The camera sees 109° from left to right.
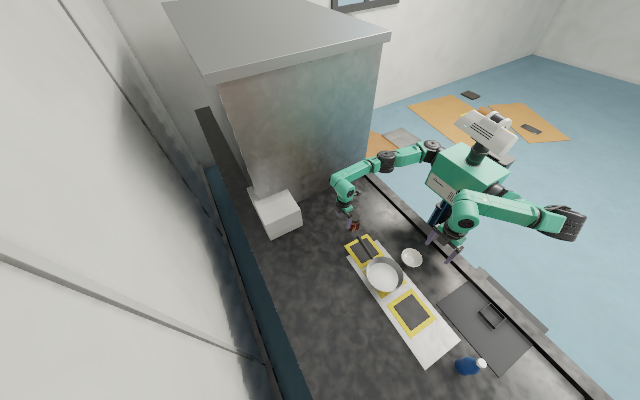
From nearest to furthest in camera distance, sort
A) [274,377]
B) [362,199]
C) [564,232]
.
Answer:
[564,232]
[362,199]
[274,377]

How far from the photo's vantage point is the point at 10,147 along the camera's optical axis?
0.411 m

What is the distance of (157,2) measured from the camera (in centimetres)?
187.5

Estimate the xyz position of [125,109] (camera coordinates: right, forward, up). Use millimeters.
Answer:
(-955, 1126, 444)

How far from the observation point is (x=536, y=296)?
74.91 inches

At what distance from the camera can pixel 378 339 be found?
3.102ft

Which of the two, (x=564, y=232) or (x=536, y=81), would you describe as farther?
(x=536, y=81)

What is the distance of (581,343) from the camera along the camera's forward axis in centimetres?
168.5

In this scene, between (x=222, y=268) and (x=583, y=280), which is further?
(x=583, y=280)

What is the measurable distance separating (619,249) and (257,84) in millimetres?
3410

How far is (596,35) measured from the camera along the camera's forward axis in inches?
170.10

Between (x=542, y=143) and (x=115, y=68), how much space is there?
4.614 m

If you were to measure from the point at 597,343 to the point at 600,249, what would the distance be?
37.65 inches

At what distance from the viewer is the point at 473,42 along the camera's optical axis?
4.015 meters

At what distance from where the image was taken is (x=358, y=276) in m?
1.117

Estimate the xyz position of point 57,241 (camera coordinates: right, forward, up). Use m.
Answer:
(-0.480, 0.420, -0.076)

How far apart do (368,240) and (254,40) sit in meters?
1.052

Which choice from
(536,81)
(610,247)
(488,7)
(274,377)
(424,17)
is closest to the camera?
(274,377)

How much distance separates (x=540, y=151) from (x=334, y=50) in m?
3.612

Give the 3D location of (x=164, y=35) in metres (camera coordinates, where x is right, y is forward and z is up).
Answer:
(-1.372, 2.024, 1.452)

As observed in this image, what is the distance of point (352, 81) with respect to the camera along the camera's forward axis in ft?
3.412

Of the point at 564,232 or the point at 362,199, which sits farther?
the point at 362,199

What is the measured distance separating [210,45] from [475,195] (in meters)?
1.109
